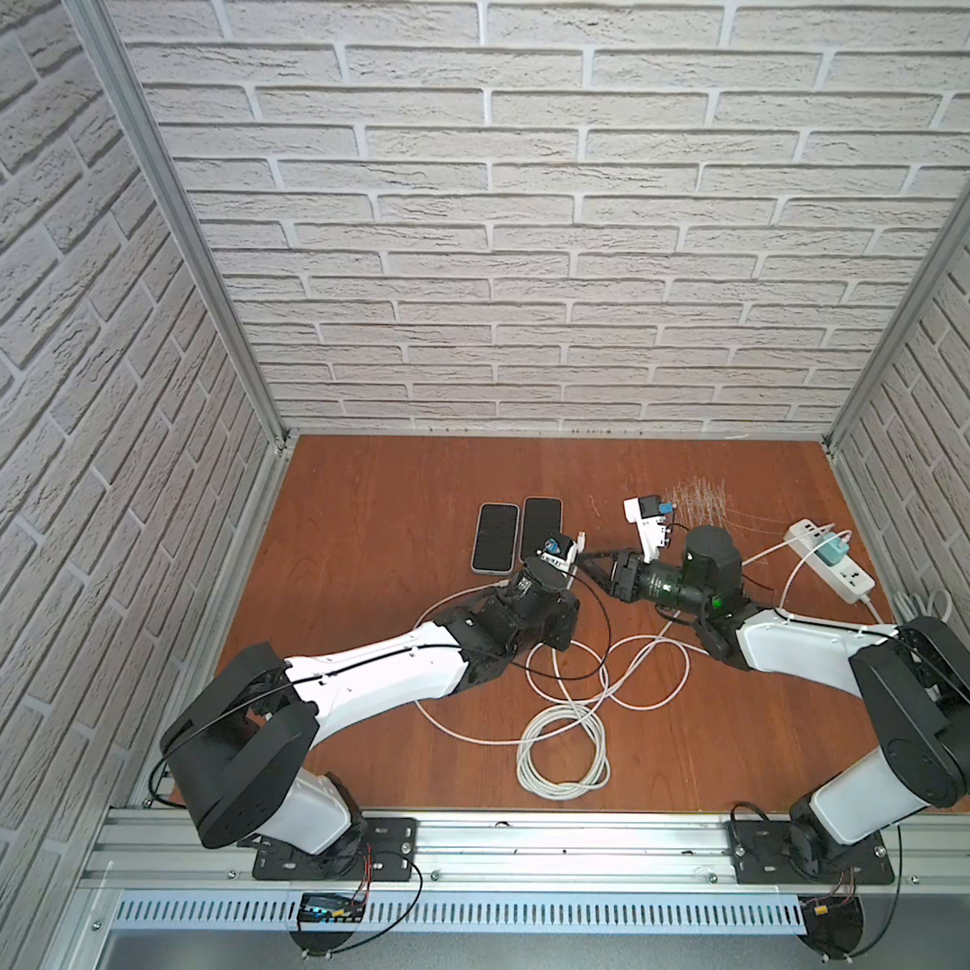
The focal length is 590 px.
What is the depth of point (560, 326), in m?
1.067
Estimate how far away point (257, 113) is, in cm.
80.5
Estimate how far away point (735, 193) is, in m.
0.886
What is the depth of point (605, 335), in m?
1.087
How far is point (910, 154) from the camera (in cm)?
84.3
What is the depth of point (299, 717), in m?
0.436
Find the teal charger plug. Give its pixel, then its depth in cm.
(832, 552), 97.5 cm
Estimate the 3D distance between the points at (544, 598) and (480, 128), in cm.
65.3
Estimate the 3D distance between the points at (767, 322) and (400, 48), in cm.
72.5
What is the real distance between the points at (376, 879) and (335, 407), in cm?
84.6
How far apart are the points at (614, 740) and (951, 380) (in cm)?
77.6
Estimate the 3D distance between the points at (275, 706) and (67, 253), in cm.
60.4
